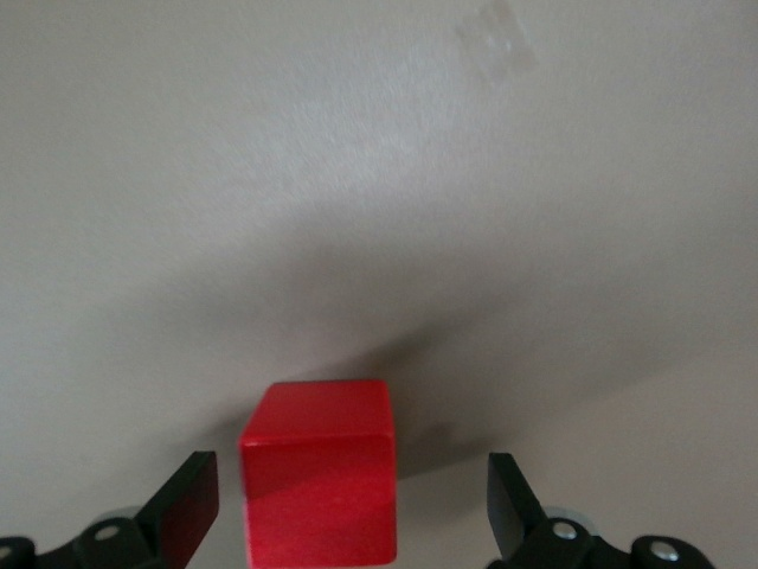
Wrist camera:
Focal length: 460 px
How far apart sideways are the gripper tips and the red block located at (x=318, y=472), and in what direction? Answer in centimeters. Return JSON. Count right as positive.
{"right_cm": -1.0}
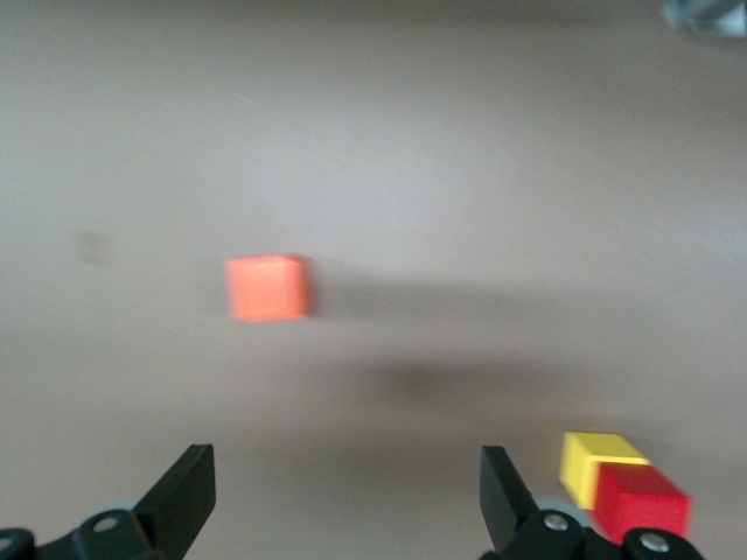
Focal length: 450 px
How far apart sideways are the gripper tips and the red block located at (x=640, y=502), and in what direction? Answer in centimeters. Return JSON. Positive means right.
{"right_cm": 19.6}
